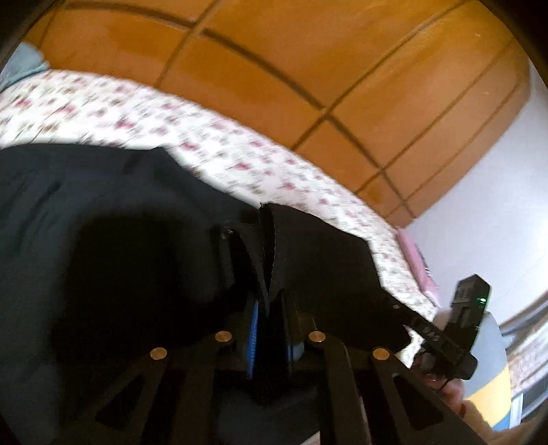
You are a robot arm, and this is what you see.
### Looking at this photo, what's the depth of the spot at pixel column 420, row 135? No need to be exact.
Somewhere near 56 centimeters.

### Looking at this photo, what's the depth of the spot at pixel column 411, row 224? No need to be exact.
Somewhere near 114 centimeters.

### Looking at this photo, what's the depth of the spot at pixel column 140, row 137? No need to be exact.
Somewhere near 19 centimeters.

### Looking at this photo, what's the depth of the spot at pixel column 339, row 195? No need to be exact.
Somewhere near 54 centimeters.

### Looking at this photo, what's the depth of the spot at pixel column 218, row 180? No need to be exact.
Somewhere near 24 centimeters.

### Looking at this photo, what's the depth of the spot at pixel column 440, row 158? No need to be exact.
Somewhere near 68 centimeters.

